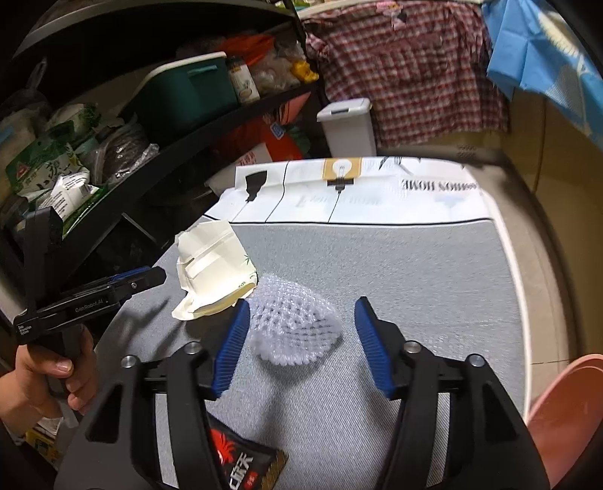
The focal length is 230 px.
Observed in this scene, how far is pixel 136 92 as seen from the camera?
317mm

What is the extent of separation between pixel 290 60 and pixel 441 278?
1035 millimetres

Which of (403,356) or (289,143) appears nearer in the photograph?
(403,356)

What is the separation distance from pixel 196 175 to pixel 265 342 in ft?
1.75

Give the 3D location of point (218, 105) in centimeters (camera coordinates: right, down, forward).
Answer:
(-19.4, -33.0, 44.3)

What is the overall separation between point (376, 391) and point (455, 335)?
71mm

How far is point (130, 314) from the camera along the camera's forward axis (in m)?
0.25

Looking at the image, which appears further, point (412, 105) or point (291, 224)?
point (412, 105)

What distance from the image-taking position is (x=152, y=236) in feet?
1.49

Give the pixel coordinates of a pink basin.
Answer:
(565, 418)

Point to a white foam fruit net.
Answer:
(294, 324)

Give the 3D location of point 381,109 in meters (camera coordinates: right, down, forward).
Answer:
(0.338, -0.578, 0.805)

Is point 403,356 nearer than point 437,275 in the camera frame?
Yes

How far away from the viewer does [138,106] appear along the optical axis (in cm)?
33.7

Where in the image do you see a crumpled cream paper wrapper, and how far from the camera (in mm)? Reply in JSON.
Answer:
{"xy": [211, 271], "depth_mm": 247}

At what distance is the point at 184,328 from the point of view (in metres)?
0.22

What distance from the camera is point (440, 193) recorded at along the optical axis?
0.815ft

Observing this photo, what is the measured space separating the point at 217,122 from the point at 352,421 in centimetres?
52.3

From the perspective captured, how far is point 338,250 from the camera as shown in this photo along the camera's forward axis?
0.798ft

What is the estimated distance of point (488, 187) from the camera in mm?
680
